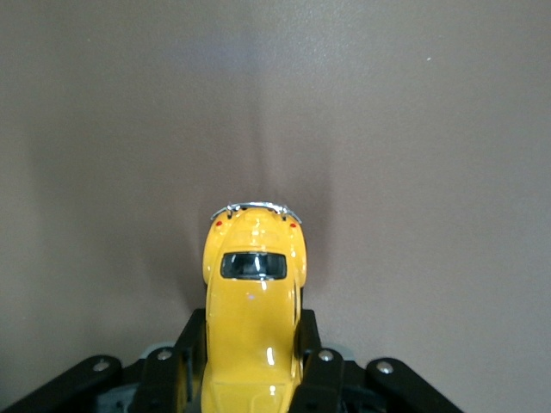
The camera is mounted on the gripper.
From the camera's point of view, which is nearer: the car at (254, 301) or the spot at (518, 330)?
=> The car at (254, 301), I think.
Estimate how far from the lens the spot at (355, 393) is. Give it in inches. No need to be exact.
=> Maybe 4 inches.
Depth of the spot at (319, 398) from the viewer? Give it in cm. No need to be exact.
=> 9 centimeters from the camera.
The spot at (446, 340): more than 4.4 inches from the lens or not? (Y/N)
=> Y.
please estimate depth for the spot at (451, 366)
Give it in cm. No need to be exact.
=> 17 centimeters, roughly.
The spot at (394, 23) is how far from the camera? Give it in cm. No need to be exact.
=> Somewhere near 15 centimeters.
